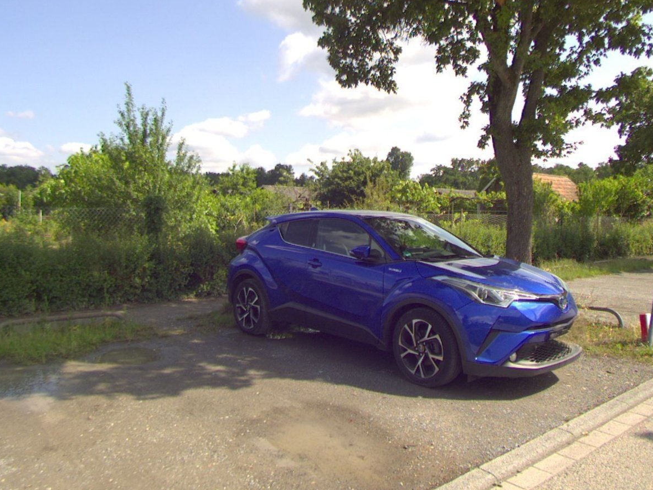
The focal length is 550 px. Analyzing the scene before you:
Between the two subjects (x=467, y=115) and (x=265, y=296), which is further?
(x=467, y=115)

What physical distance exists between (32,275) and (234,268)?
118 inches

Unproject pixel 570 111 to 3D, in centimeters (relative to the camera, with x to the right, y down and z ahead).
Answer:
(328, -173, 749)

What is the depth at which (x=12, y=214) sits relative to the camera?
2978 cm

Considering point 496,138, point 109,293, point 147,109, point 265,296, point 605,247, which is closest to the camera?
point 265,296

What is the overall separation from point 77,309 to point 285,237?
143 inches

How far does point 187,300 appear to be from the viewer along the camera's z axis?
933 centimetres

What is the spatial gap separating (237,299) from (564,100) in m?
4.98

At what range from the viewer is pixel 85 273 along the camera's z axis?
8.13 m

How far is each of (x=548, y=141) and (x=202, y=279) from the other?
5973 mm

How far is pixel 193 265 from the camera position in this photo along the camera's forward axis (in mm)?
9620

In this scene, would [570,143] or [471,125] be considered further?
[471,125]

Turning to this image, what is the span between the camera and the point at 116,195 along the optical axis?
42.3 feet

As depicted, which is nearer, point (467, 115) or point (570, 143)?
point (570, 143)

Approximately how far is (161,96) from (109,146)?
7.35ft

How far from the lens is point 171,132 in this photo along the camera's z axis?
46.6 feet

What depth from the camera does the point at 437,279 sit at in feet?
16.5

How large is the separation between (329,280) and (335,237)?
176 centimetres

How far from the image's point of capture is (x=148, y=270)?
8.78m

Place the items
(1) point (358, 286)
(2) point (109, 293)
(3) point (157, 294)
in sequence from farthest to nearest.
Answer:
(3) point (157, 294), (2) point (109, 293), (1) point (358, 286)

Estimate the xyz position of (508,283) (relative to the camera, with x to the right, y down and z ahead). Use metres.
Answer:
(1.56, 0.32, 4.85)

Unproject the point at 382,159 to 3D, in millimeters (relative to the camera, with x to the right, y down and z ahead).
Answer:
(2769, -4090, 27224)

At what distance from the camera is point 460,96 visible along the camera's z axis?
7923 millimetres
